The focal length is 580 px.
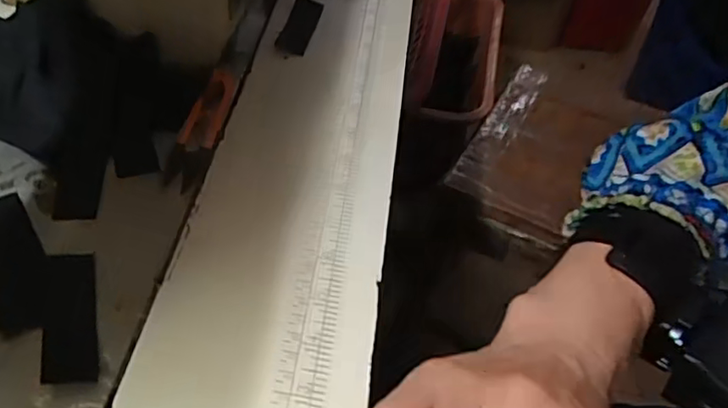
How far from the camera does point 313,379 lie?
10.49 inches

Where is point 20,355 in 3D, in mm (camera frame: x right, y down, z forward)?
(-156, 70, 251)

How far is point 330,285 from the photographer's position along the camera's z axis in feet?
0.989

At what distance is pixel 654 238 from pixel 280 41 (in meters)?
0.274

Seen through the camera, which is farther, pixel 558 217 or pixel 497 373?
pixel 558 217

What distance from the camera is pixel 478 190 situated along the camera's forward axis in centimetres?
71.1

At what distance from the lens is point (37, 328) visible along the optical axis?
26.1 cm

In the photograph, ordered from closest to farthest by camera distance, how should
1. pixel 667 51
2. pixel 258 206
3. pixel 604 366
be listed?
pixel 604 366 < pixel 258 206 < pixel 667 51

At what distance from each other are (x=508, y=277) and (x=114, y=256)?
729 millimetres

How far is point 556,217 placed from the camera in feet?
2.265

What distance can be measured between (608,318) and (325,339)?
0.129m

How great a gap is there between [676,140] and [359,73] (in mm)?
214

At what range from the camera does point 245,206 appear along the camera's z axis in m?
0.506

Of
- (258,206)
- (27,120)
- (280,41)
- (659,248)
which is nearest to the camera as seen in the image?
(659,248)

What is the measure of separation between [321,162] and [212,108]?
0.485 feet

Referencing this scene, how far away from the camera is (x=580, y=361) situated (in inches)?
10.32

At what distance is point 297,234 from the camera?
52.5cm

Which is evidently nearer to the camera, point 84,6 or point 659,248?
point 659,248

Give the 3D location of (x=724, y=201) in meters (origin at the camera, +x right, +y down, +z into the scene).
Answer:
(0.177, -0.002, 0.316)

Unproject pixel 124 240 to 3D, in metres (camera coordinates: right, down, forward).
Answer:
(-0.127, 0.020, 0.297)

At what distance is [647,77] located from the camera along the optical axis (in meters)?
1.576

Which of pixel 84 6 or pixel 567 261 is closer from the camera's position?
pixel 567 261

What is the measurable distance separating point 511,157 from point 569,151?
0.075m
